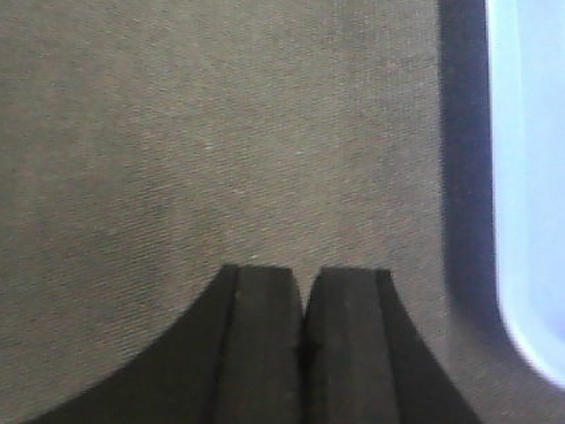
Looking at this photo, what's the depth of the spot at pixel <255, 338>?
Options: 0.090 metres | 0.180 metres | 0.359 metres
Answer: 0.090 metres
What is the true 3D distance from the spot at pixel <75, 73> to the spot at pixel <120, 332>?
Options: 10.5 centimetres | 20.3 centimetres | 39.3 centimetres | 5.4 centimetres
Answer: 10.5 centimetres
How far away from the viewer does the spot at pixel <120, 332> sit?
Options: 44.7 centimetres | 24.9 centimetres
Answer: 24.9 centimetres
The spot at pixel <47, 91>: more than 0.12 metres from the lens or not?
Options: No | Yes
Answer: Yes
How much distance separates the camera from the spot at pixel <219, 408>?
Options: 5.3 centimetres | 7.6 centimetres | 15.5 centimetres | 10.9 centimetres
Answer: 7.6 centimetres
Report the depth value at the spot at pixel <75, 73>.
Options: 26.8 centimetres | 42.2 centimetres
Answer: 26.8 centimetres
